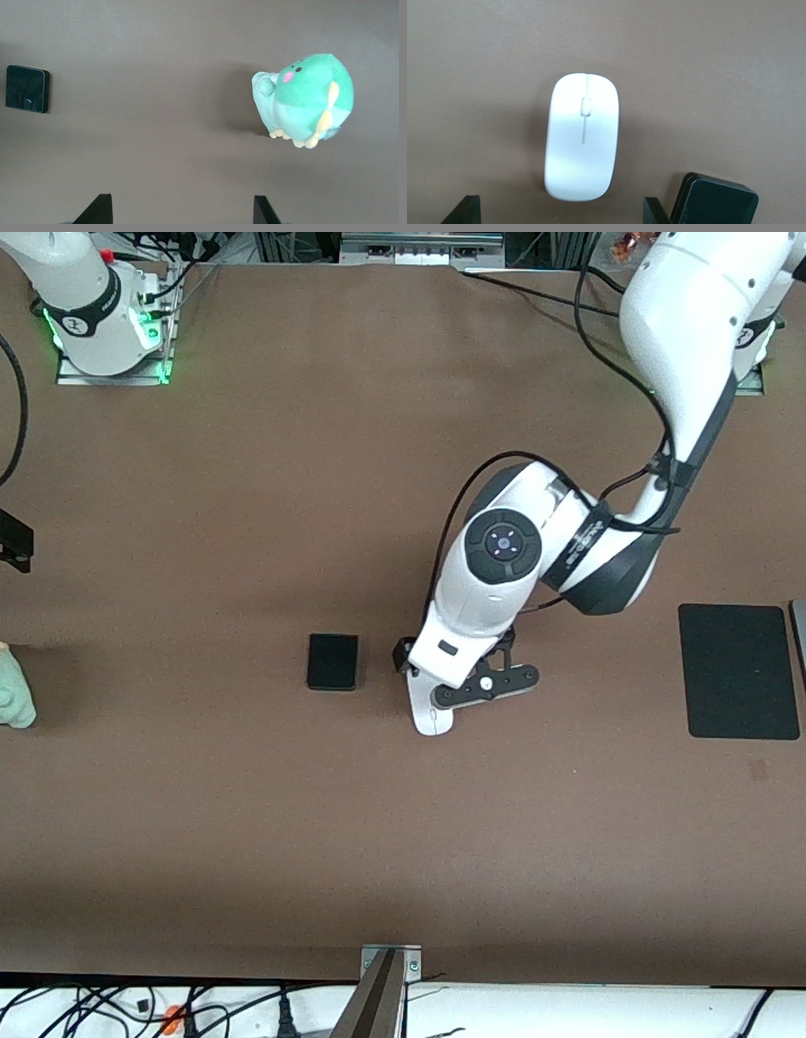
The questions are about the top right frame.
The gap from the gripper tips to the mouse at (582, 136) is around 80 millimetres.
